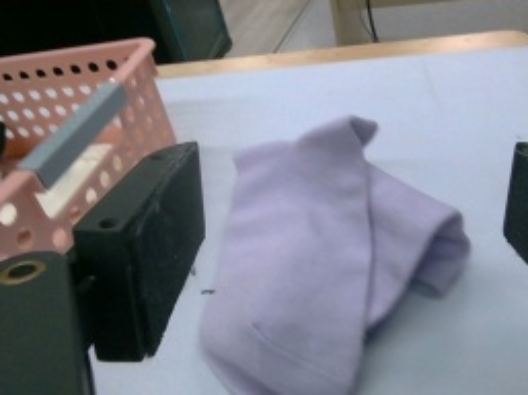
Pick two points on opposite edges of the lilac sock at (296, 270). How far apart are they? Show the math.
True size ≈ 11.6 cm
Edges: (207, 363), (388, 175)
Size in pixels = √((388 - 207)² + (363 - 175)²) = 261 px
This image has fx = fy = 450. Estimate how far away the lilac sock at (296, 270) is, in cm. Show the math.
Distance = focal length × true size / size in pixels = 450 × 11.6 / 261 = 20.0 cm
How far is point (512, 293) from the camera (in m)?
0.19
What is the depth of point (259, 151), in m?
0.26
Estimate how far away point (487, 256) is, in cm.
20.9
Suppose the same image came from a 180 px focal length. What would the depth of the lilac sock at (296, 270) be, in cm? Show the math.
Distance = focal length × true size / size in pixels = 180 × 11.6 / 261 = 8.0 cm
